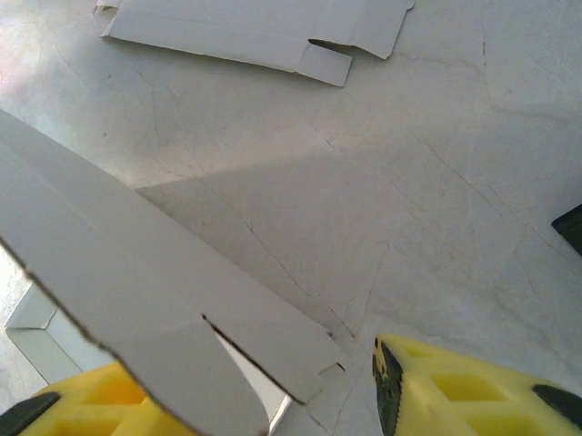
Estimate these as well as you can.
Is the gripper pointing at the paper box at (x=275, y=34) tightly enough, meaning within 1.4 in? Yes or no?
No.
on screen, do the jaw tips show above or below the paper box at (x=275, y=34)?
Below.
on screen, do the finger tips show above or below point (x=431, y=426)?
Above.
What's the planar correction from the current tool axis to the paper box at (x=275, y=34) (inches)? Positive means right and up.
-0.4, 3.1
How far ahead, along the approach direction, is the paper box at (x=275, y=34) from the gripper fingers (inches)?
9.0
